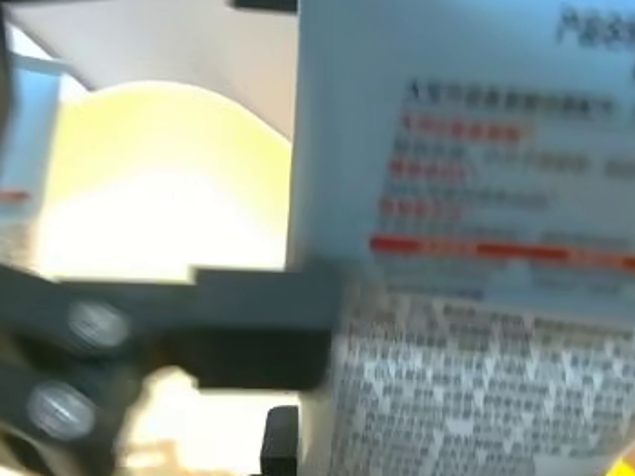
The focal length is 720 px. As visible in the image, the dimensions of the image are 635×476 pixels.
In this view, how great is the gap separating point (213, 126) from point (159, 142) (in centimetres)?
3.6

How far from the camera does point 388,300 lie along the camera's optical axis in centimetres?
9.0

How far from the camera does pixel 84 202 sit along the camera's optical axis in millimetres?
438

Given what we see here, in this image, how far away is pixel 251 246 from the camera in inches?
17.70

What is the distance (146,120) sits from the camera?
433 millimetres

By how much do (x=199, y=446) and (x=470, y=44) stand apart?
1.027 feet

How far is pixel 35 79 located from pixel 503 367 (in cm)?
20.3

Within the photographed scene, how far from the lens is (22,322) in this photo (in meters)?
0.077

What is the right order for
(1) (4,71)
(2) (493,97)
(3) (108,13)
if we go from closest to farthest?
(2) (493,97) < (1) (4,71) < (3) (108,13)

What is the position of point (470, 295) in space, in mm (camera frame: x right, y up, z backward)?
(19, -7, -87)

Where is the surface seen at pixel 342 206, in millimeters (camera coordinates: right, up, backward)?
(3, 4, -82)

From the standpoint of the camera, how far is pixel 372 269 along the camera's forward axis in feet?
0.286

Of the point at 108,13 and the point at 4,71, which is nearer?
the point at 4,71

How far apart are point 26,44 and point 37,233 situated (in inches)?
13.36

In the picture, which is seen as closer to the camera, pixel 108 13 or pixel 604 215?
pixel 604 215

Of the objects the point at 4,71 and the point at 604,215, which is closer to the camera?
the point at 604,215

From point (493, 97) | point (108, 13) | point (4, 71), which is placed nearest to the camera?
point (493, 97)

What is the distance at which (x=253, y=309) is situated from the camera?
0.088 meters

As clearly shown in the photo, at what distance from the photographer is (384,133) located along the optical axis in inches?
2.90

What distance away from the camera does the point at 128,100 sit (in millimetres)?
421

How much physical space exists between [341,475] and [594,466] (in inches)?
1.62

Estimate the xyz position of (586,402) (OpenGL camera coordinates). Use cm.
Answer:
(3.8, -2.3, -9.8)
